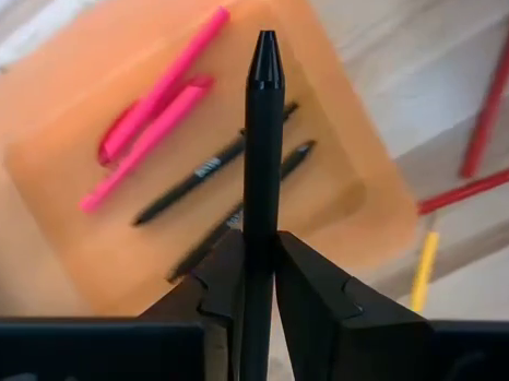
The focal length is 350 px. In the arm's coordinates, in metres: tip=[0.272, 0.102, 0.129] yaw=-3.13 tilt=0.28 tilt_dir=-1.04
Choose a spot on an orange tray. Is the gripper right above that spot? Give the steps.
Orange tray: at (45, 206)
Spot straight below the gripper: (265, 249)
Error right in the image ≈ -0.174 m
Error up in the image ≈ -0.011 m (measured in the arm's xy plane; from this camera angle, the point appears above the landing spot)
Image right, in the arm's axes = (cos(yaw), sin(yaw)) = (cos(-3.13), sin(-3.13)) = (-1.000, -0.012)
Image up, in the arm's axes = (-sin(yaw), cos(yaw)) = (0.012, -1.000)
Move = error right · image right + error up · image up = -0.174 · (-1.000, -0.012) + (-0.011) · (0.012, -1.000) = (0.174, 0.013) m
New position = tip + move = (0.272, 0.102) + (0.174, 0.013) = (0.446, 0.115) m
Distance to move = √(0.174² + 0.013²) = 0.174 m
Lined up (within 0.02 m)? 0.174 ≥ 0.02, so no
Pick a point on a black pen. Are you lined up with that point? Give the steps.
Black pen: at (262, 130)
Spot straight below the gripper: (265, 249)
Error right in the image ≈ 0.000 m
Error up in the image ≈ 0.035 m
Image right, in the arm's axes = (cos(yaw), sin(yaw)) = (cos(-3.13), sin(-3.13)) = (-1.000, -0.012)
Image up, in the arm's axes = (-sin(yaw), cos(yaw)) = (0.012, -1.000)
Move = error right · image right + error up · image up = 0.000 · (-1.000, -0.012) + 0.035 · (0.012, -1.000) = (0.000, -0.035) m
New position = tip + move = (0.272, 0.102) + (0.000, -0.035) = (0.272, 0.067) m
Distance to move = √(0.000² + (-0.035)²) = 0.035 m
Lined up (within 0.02 m)? 0.035 ≥ 0.02, so no
